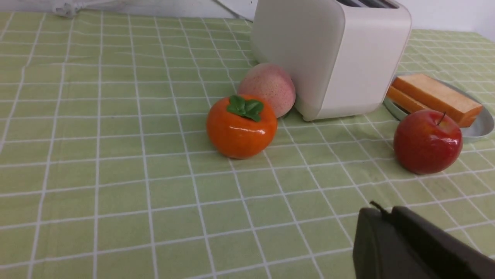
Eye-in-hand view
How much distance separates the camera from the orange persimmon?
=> That's 370 millimeters.
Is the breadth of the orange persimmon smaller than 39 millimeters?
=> no
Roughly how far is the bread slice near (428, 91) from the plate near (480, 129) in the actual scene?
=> 107 millimeters or so.
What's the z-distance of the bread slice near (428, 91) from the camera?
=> It's roughly 517 millimeters from the lens.
